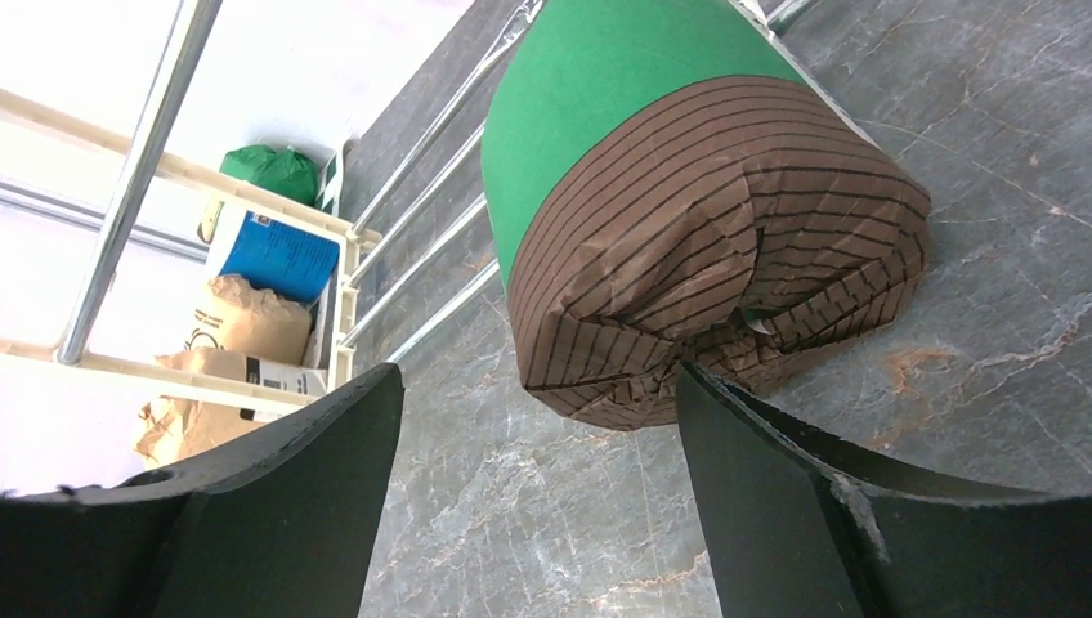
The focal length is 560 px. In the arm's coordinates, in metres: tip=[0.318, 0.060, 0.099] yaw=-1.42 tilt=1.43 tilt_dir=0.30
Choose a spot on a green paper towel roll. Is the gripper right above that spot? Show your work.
Green paper towel roll: pixel (670, 193)
Where the gripper would land: (547, 377)
Offset right in the picture ≈ 0.053 m
Offset up in the picture ≈ 0.024 m
Picture right, in the arm's axes = (cos(yaw), sin(yaw)) = (cos(-1.42), sin(-1.42)) = (0.150, -0.989)
Picture up, in the arm's axes = (-sin(yaw), cos(yaw)) = (0.989, 0.150)
Move = offset right × picture right + offset up × picture up = 0.053 × (0.150, -0.989) + 0.024 × (0.989, 0.150) = (0.032, -0.049) m
Target = tip + move = (0.318, 0.060) + (0.032, -0.049) = (0.350, 0.011) m
Length of the move = √(0.032² + (-0.049)²) = 0.059 m
Lined up (within 0.02 m)? 0.059 ≥ 0.02, so no
